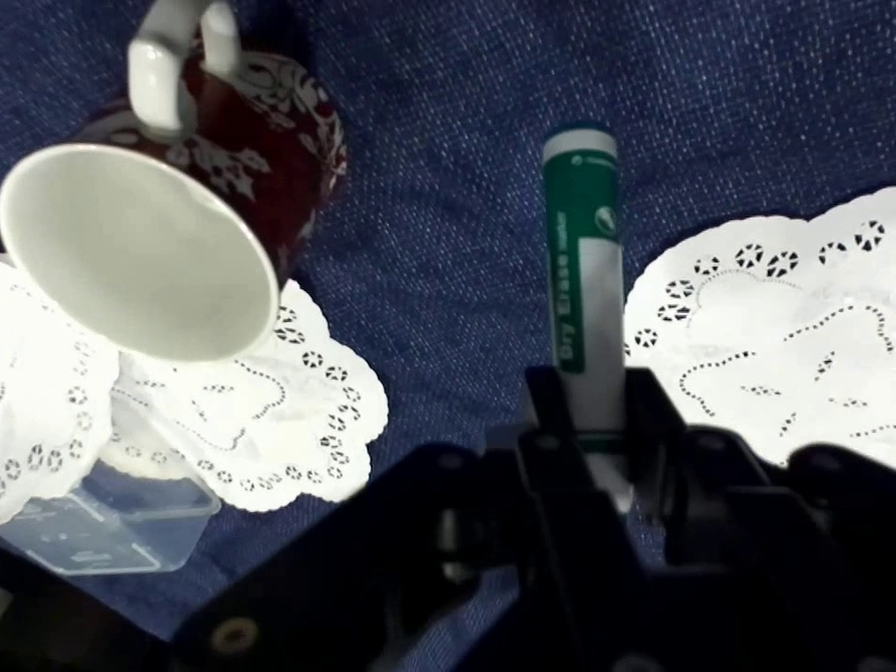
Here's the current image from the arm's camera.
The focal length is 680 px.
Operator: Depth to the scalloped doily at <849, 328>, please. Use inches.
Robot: 13.0 inches from the camera.
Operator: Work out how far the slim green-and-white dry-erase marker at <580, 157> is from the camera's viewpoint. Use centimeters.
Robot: Roughly 16.7 centimeters from the viewpoint.
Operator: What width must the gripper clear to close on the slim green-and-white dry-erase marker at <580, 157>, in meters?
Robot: Around 0.017 meters across.
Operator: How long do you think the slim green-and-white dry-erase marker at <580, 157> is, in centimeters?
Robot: My estimate is 7.9 centimeters.
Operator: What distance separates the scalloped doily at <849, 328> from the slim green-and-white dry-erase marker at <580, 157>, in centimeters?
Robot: My estimate is 22.9 centimeters.
